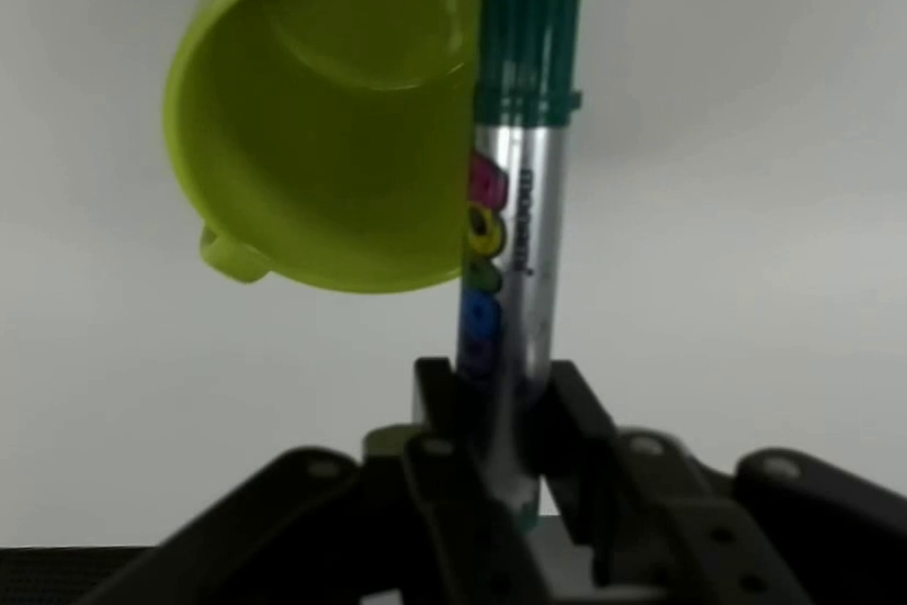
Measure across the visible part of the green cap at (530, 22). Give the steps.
Actual size ≈ 1.6 cm
Opposite edges: (480, 22), (577, 23)
Apparent size = √((577 - 480)² + (23 - 22)²) = 97 px
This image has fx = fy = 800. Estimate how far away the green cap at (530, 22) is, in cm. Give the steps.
Depth = focal length × actual size / apparent size = 800 × 1.6 / 97 = 13.2 cm
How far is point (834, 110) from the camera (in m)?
0.266
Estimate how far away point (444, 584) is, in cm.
8.9
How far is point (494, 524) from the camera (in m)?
0.100
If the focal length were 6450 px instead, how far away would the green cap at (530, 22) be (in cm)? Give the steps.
Depth = focal length × actual size / apparent size = 6450 × 1.6 / 97 = 106.4 cm
